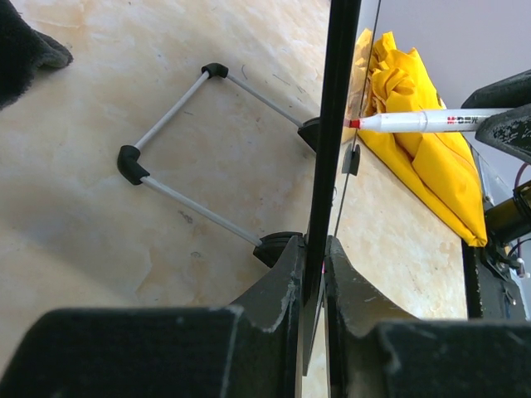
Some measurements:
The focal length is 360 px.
If I wanted my jaws lined up with the marker at column 436, row 120, how far would I slide sideways? Give it in centimetres.

5.3 to the right

How far is the marker at column 436, row 120 beyond where the jaws currently end, along the gripper axis? Give it in centimetres. Just the number.

4.5

In this image, is the yellow cloth at column 429, row 161 less than 80 cm from the tips of the fingers? (yes/no)

yes

